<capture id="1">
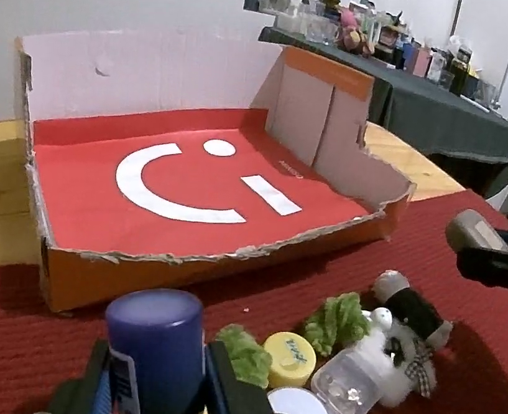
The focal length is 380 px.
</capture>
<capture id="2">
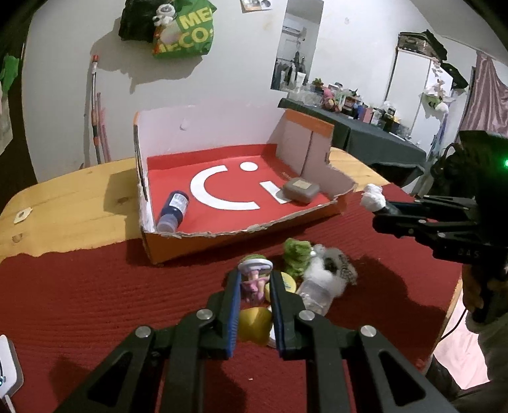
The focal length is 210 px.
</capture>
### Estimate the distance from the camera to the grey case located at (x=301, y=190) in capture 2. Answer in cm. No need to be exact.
About 30 cm

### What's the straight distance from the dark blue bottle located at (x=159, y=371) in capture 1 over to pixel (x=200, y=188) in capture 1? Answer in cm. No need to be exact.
About 25 cm

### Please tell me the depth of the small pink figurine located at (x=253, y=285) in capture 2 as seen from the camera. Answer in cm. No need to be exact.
About 11 cm

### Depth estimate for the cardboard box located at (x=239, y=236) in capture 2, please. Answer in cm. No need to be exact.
About 20 cm

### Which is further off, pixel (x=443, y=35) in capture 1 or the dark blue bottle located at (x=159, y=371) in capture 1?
Pixel (x=443, y=35) in capture 1

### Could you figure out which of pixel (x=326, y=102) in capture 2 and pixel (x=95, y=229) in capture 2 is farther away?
Pixel (x=326, y=102) in capture 2

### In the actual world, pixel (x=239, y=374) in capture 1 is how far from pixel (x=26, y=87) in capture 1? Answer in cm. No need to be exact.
About 21 cm

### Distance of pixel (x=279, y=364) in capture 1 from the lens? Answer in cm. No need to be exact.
About 18 cm

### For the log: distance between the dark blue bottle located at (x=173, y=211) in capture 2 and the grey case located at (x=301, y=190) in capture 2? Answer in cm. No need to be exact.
About 18 cm

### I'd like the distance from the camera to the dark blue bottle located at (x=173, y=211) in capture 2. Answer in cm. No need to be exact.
About 22 cm

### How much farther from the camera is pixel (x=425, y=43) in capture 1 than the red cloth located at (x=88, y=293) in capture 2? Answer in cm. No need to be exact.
167 cm

